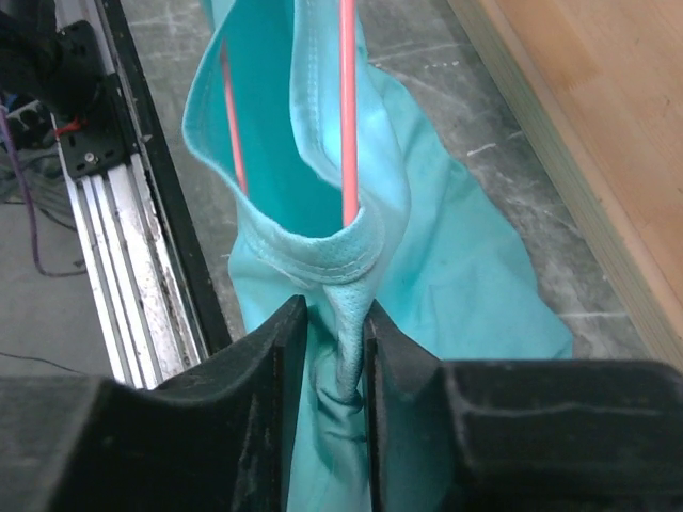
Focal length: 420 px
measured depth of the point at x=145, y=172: 464 millimetres
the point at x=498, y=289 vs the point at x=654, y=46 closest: the point at x=498, y=289
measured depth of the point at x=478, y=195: 387 millimetres
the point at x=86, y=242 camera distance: 448 millimetres
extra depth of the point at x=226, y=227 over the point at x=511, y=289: 87 millimetres
